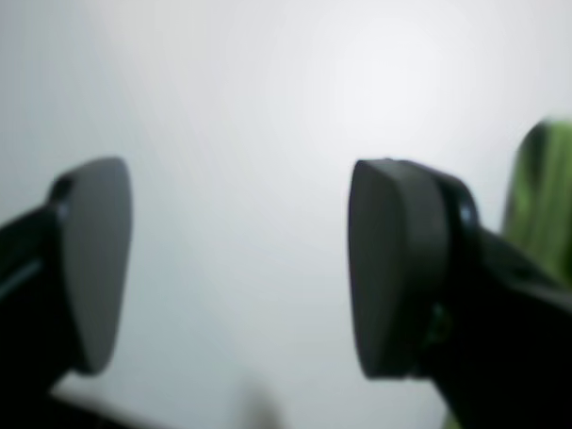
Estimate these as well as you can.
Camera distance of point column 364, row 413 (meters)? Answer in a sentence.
Point column 364, row 413 has a depth from the camera of 0.193 m.
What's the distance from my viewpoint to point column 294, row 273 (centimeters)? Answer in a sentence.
Point column 294, row 273 sits 21.1 cm from the camera.
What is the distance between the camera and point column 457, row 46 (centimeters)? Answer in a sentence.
The estimated depth of point column 457, row 46 from the camera is 23.5 cm.
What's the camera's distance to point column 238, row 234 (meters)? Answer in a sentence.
Looking through the camera, point column 238, row 234 is about 0.219 m away.
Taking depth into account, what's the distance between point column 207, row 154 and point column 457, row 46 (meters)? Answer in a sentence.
The vector from point column 207, row 154 to point column 457, row 46 has a length of 0.121 m.
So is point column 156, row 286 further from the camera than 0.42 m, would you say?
nope
